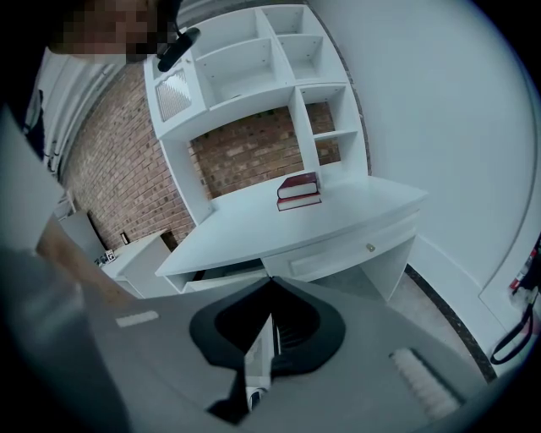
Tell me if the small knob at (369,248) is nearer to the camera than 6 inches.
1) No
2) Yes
1)
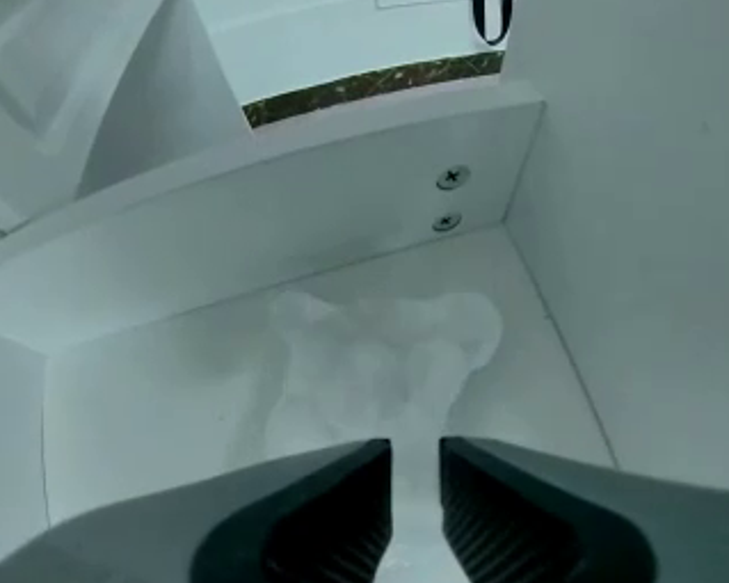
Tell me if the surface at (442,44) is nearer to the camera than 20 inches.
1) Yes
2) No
2)
